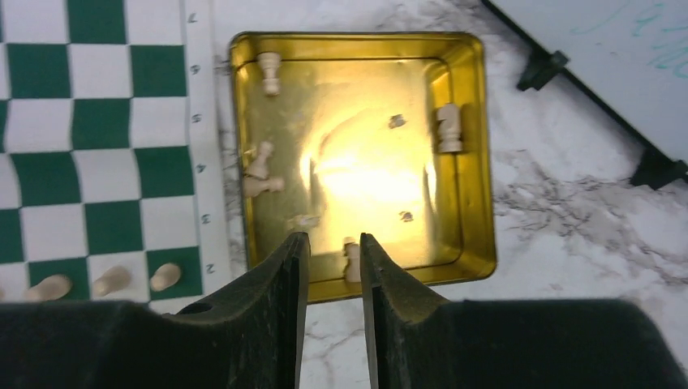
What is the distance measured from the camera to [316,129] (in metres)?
0.269

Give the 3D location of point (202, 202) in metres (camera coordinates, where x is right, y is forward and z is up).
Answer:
(-0.105, 0.256, -0.004)

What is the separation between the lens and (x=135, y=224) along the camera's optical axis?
9.75 inches

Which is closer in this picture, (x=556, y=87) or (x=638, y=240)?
(x=556, y=87)

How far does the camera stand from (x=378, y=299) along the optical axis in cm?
8.0

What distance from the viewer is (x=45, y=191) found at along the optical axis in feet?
0.775

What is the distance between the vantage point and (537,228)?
312mm

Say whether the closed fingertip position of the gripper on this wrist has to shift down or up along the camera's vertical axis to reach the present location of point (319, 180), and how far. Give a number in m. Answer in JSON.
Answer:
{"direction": "up", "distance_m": 0.031}

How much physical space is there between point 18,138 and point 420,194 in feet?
0.937

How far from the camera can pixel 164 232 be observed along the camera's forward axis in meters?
0.251

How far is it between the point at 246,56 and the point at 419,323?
0.240m

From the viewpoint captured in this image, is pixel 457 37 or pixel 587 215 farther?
pixel 587 215

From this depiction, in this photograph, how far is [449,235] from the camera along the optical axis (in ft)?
0.957

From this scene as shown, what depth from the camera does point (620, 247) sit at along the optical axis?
1.083 ft

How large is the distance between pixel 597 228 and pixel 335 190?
250 millimetres

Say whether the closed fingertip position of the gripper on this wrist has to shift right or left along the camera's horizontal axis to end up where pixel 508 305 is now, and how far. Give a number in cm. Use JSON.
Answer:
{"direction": "right", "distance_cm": 2.1}

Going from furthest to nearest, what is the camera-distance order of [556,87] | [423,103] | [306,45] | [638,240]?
[638,240]
[556,87]
[423,103]
[306,45]

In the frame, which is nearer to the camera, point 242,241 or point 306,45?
point 306,45

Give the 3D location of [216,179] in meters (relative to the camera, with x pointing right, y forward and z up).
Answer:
(-0.095, 0.258, 0.013)

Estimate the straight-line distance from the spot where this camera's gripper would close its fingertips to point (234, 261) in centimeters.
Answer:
14.1

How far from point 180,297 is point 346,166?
15.7 cm

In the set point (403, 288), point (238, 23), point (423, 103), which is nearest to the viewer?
point (403, 288)

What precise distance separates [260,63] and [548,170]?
25.9 cm

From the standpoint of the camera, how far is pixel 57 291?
0.230 metres

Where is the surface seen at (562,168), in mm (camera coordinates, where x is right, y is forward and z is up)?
(195, 315, 25)

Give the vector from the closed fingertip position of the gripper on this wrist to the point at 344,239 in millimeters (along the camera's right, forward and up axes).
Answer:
(4, 126, -15)

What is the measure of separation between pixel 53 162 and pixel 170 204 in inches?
3.11
